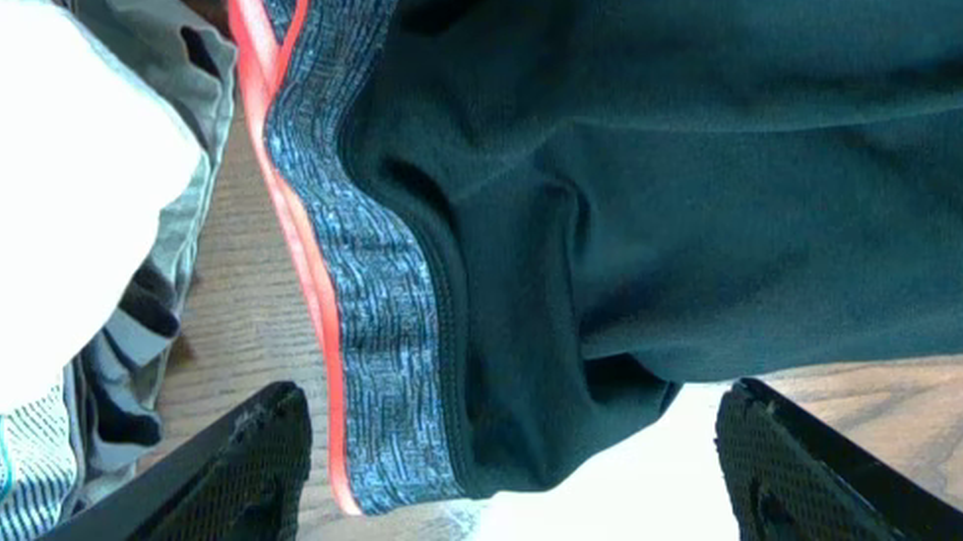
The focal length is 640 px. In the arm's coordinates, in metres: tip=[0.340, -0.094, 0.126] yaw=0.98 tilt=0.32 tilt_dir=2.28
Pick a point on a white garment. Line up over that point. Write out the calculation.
White garment: pixel (42, 150)
Spot straight below the gripper: (483, 241)
Gap right in the image ≈ -0.096 m
Gap up in the image ≈ 0.035 m
Image right, in the arm's axes = (cos(yaw), sin(yaw)) = (cos(0.98), sin(0.98)) = (0.557, 0.830)
Image up, in the arm's axes = (-sin(yaw), cos(yaw)) = (-0.830, 0.557)
Move = gap right × image right + gap up × image up = -0.096 × (0.557, 0.830) + 0.035 × (-0.830, 0.557) = (-0.083, -0.060) m
New position = tip + move = (0.340, -0.094) + (-0.083, -0.060) = (0.257, -0.154) m
Length of the move = √((-0.083)² + (-0.060)²) = 0.102 m
Lined up before moving (within 0.02 m)? 0.102 ≥ 0.02, so no
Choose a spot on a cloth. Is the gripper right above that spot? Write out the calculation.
Cloth: pixel (698, 89)
Spot straight below the gripper: (483, 241)
Gap right in the image ≈ 0.069 m
Gap up in the image ≈ 0.048 m
Image right, in the arm's axes = (cos(yaw), sin(yaw)) = (cos(0.98), sin(0.98)) = (0.557, 0.830)
Image up, in the arm's axes = (-sin(yaw), cos(yaw)) = (-0.830, 0.557)
Move = gap right × image right + gap up × image up = 0.069 × (0.557, 0.830) + 0.048 × (-0.830, 0.557) = (-0.001, 0.084) m
New position = tip + move = (0.340, -0.094) + (-0.001, 0.084) = (0.339, -0.010) m
Length of the move = √((-0.001)² + 0.084²) = 0.084 m
Lined up (within 0.02 m)? 0.084 ≥ 0.02, so no
